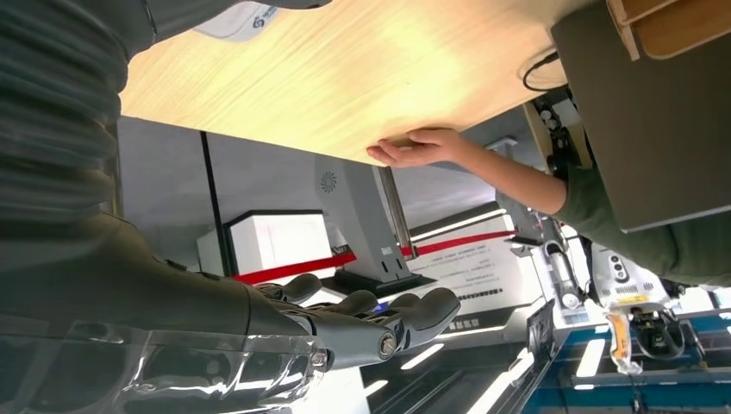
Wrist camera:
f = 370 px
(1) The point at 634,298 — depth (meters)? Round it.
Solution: From the lens, the point at 634,298 is about 1.65 m away.
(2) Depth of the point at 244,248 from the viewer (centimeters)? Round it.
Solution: The point at 244,248 is at a depth of 338 cm.
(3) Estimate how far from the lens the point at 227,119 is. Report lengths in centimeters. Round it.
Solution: Measured from the camera, the point at 227,119 is 43 cm away.
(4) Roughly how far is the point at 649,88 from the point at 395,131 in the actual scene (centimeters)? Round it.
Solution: As the crow flies, the point at 649,88 to the point at 395,131 is 35 cm.
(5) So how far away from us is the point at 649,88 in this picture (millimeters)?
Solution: Relative to the camera, the point at 649,88 sits at a depth of 286 mm.
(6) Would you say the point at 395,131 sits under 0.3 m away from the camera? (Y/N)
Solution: N
